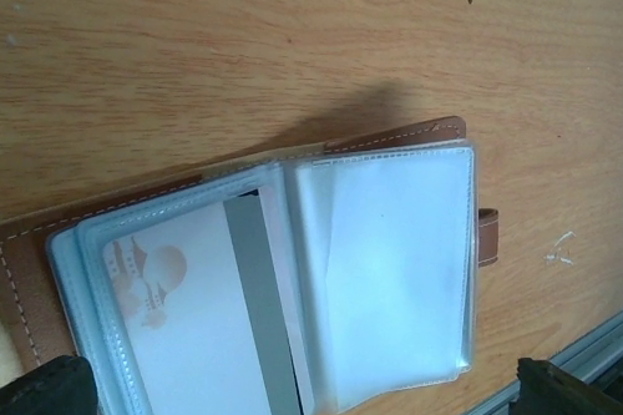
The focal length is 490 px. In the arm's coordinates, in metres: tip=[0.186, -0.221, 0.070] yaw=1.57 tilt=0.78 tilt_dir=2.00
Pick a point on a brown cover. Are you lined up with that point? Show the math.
Brown cover: pixel (13, 247)
Where the gripper would land, going straight down: (177, 314)
Offset right in the picture ≈ -0.037 m
Offset up in the picture ≈ 0.023 m
Picture right, in the arm's axes = (cos(yaw), sin(yaw)) = (cos(1.57), sin(1.57)) = (0.001, 1.000)
Picture up, in the arm's axes = (-sin(yaw), cos(yaw)) = (-1.000, 0.001)
Move = offset right · picture right + offset up · picture up = -0.037 · (0.001, 1.000) + 0.023 · (-1.000, 0.001) = (-0.023, -0.037) m
New position = tip + move = (0.186, -0.221) + (-0.023, -0.037) = (0.163, -0.258) m
Distance to move = √((-0.023)² + (-0.037)²) = 0.044 m
Lined up (within 0.02 m)? 0.044 ≥ 0.02, so no
